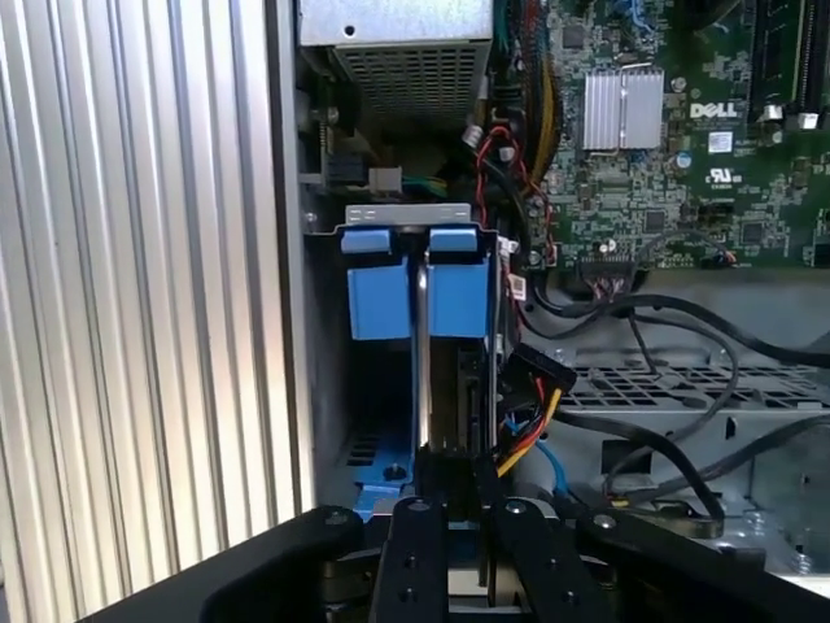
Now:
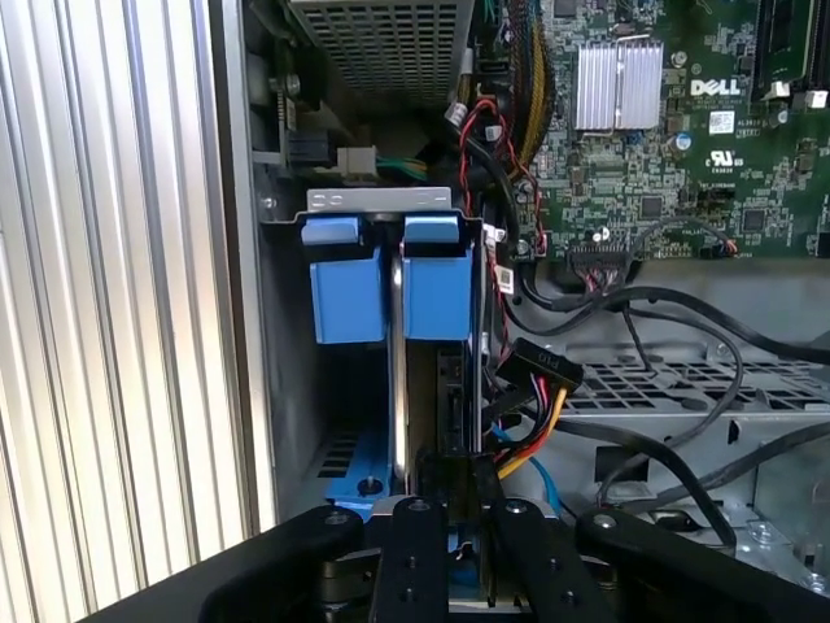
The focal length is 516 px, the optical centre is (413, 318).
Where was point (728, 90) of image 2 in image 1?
[725, 112]
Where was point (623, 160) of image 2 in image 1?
[628, 177]
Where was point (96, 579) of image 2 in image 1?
[133, 568]
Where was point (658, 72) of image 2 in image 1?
[659, 96]
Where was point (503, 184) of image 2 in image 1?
[516, 200]
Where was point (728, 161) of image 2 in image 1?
[726, 178]
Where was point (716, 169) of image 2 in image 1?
[716, 185]
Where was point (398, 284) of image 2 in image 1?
[423, 288]
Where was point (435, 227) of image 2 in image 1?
[456, 238]
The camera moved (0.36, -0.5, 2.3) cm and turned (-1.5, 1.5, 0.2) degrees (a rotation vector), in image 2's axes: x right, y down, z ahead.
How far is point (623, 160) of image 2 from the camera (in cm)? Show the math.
Match in image 1: (628, 177)
Lens distortion: small
With the camera's turn undone = (628, 177) rotated by (1.5, -1.5, -0.2) degrees = (613, 163)
Shift in x = 613 - 623 = -10 px
Pixels from centre = 613 - 413 = 200 px
Depth = (focal length * move right - pixels from centre * move ahead) / shift = (516 * 0.36 - 200 * 2.3) / (-10) = (185.76 - 460) / (-10) = -274.24 / (-10) = 27.4 cm
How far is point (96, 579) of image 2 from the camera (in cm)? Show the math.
Match in image 1: (133, 568)
Lens distortion: small
With the camera's turn undone = (133, 568) rotated by (1.5, -1.5, -0.2) degrees = (120, 556)
Shift in x = 120 - 96 = 24 px
Pixels from centre = 120 - 413 = -293 px
Depth = (focal length * move right - pixels from centre * move ahead) / shift = (516 * 0.36 - (-293) * 2.3) / 24 = (185.76 - (-673.9)) / 24 = 859.66 / 24 = 35.8 cm
